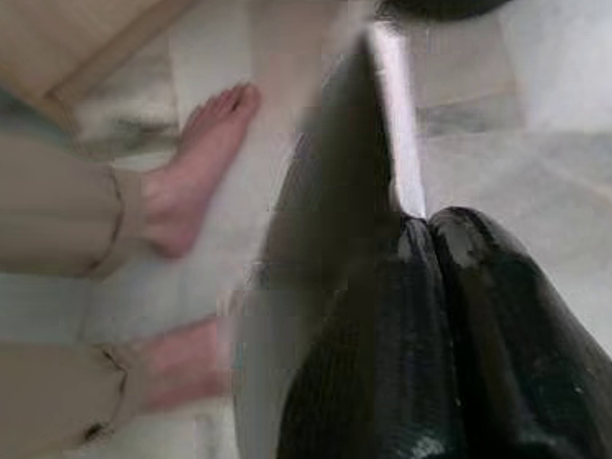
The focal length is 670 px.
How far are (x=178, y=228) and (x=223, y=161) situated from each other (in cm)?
10.1

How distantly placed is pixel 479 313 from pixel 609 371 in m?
0.01

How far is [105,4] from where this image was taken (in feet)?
2.74

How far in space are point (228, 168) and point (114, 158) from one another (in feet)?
0.59

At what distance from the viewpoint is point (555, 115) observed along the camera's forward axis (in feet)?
2.50

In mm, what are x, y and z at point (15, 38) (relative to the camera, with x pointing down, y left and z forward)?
(-224, 337, 801)

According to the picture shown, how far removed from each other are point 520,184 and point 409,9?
10.97 inches

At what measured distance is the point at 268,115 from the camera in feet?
2.87

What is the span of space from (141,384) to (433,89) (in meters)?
0.48

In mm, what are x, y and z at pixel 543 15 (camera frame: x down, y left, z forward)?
(-273, -302, 809)

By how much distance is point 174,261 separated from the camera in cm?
86.1

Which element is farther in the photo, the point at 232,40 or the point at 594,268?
the point at 232,40

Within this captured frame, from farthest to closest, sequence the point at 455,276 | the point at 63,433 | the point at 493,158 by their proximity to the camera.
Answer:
the point at 493,158 → the point at 63,433 → the point at 455,276

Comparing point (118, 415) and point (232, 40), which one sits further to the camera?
point (232, 40)

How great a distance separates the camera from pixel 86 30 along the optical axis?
2.787ft

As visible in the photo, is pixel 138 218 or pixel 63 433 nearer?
pixel 63 433

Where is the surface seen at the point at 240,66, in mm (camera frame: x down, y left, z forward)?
(-223, 90, 911)

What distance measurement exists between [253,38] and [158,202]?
281mm

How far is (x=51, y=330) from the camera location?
35.25 inches

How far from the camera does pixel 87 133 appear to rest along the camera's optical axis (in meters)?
0.96

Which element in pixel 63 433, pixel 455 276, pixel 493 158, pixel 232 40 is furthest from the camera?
pixel 232 40

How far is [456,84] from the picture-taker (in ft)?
2.66

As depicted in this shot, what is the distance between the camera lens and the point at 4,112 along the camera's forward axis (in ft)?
3.31
